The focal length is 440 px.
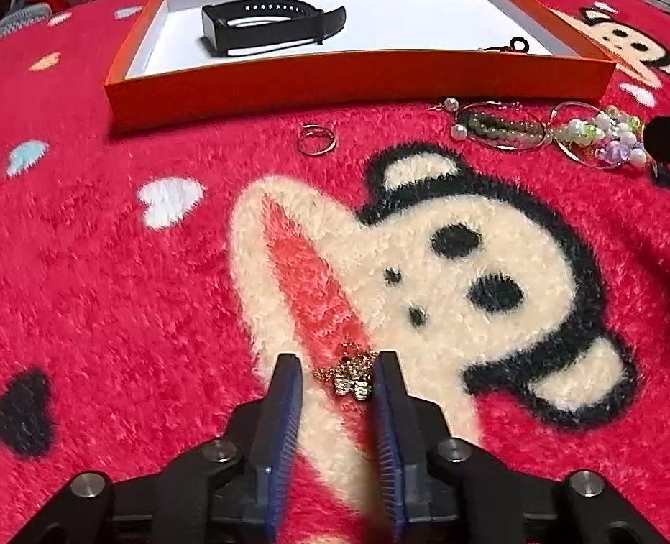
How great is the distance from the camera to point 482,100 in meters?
0.23

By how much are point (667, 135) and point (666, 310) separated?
0.07 m

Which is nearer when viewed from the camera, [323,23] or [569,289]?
[569,289]

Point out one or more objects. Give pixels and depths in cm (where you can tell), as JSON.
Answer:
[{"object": "thin ring", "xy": [315, 140]}, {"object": "tray", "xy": [359, 82], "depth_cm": 21.0}, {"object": "small gold sparkly brooch", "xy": [351, 375], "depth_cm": 13.1}]

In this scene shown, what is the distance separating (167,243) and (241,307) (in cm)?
4.5

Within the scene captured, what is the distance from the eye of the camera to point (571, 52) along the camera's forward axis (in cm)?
25.5

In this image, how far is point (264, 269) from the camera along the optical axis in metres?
0.15

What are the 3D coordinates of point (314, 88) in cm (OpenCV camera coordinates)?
(-1.0, -9.2, 20.9)

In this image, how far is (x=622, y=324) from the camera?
13.8 cm

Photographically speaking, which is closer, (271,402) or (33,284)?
(271,402)

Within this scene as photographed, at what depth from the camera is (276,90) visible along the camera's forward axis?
0.21m

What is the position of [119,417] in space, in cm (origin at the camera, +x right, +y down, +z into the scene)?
(-6.7, 4.6, 12.1)

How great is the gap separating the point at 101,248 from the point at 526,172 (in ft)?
0.62

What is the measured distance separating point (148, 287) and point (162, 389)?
0.04 meters

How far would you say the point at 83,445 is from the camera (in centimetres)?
11.5

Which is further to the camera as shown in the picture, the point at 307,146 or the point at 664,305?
the point at 307,146

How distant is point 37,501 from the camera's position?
3.99 inches

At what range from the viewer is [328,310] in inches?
5.73
